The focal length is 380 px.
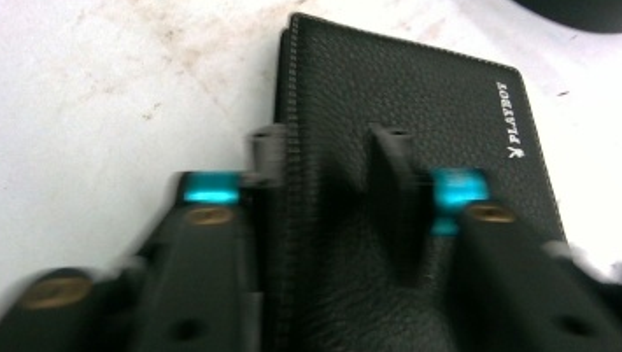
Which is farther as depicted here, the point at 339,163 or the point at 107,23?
the point at 107,23

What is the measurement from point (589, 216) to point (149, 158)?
6.27 inches

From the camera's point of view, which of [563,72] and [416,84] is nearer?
[416,84]

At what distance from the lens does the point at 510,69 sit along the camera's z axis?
15.2 centimetres

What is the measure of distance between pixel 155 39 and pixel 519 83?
0.446 feet

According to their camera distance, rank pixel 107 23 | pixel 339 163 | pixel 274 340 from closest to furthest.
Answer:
pixel 274 340
pixel 339 163
pixel 107 23

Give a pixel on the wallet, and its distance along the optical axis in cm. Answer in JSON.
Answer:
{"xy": [414, 90], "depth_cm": 12.9}

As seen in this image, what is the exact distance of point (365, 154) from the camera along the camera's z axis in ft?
0.356

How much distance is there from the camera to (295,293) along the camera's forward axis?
8.7 centimetres

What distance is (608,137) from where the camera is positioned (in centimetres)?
16.9

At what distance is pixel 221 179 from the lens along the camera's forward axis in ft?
0.270

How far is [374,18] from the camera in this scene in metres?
0.161

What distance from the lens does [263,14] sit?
146mm

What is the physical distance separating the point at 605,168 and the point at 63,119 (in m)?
0.202

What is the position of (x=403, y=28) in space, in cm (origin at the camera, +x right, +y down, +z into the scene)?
(3.9, -6.3, 16.3)

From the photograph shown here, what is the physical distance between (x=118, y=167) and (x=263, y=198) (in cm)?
5.6

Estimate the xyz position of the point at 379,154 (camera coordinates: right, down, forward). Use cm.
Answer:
(1.6, -0.5, 9.3)

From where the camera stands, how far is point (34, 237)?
0.096 meters
